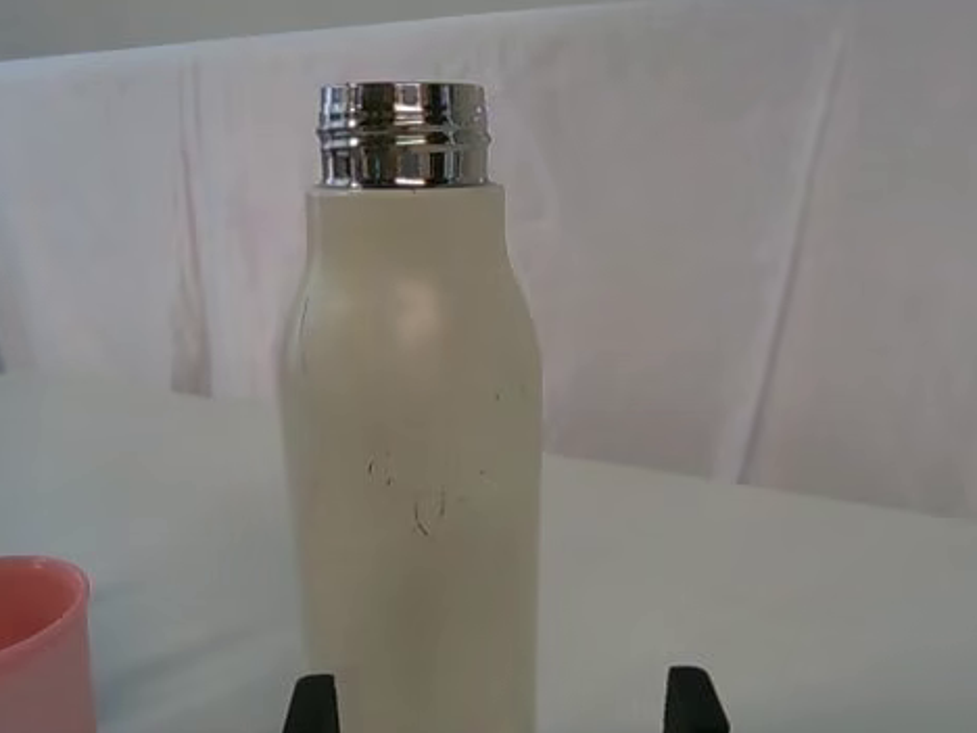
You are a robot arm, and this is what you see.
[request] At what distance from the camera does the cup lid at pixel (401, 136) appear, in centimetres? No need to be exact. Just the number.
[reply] 16
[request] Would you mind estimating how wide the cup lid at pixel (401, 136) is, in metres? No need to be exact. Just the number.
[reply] 0.02
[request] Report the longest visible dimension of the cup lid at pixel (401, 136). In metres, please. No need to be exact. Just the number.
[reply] 0.03
